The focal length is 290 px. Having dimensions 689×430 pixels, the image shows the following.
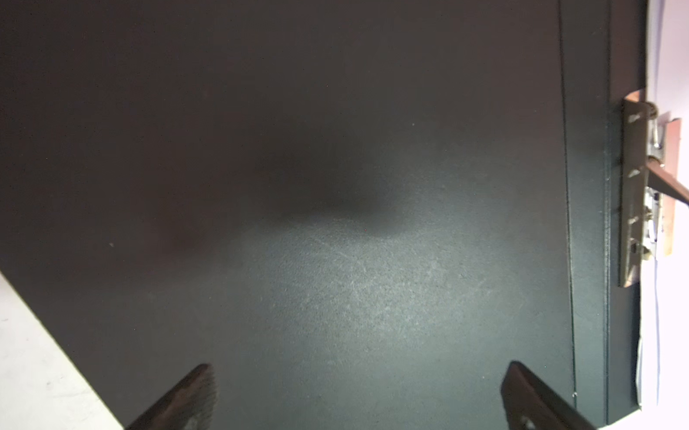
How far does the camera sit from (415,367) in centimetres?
15.4

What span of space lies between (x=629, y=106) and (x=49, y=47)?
0.232 metres

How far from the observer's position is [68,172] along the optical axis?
107 mm

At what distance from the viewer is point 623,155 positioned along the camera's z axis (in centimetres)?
14.1

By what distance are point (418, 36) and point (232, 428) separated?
0.188 metres

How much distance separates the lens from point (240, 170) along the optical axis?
11.5 centimetres

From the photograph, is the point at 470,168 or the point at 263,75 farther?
the point at 470,168

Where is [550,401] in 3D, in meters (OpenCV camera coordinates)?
(0.054, 0.045, 0.073)

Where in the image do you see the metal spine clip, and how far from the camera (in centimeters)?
(639, 197), 14.8 centimeters

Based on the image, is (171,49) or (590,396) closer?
(171,49)

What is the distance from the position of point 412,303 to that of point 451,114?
84 millimetres

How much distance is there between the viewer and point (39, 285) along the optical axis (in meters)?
0.115

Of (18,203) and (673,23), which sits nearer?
(18,203)

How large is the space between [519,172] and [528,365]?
11.0cm

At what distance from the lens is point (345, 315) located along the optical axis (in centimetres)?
14.0

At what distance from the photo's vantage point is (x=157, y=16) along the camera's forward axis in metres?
0.099

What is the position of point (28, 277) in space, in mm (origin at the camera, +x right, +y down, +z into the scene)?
(-119, 22, 114)

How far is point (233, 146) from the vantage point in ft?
0.370
